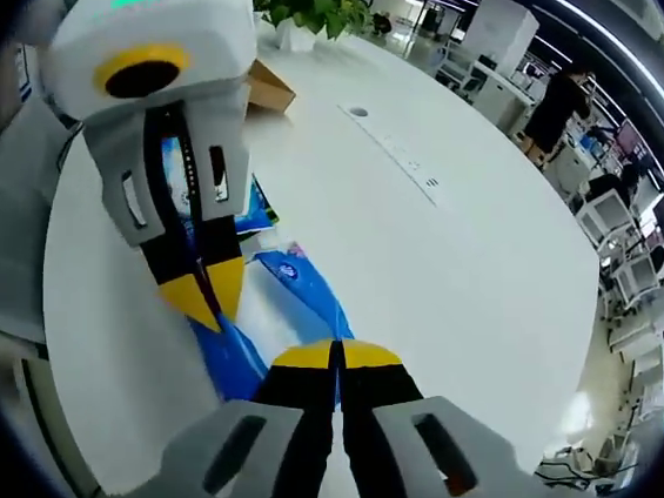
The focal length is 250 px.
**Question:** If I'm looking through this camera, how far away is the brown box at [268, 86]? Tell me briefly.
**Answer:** Roughly 29.9cm from the viewpoint.

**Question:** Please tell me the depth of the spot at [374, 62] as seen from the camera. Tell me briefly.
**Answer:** It's 68.8cm away.

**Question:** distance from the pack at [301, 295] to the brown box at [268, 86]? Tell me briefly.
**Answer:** That's roughly 30.9cm.

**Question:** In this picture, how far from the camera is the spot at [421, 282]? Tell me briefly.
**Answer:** The camera is 26.8cm from the spot at [421, 282].

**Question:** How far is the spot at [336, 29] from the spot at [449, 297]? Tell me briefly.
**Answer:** ~72.0cm

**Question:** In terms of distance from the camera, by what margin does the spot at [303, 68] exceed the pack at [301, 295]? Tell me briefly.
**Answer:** 35.9cm.

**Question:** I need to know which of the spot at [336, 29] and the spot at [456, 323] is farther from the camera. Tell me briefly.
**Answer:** The spot at [336, 29] is more distant.

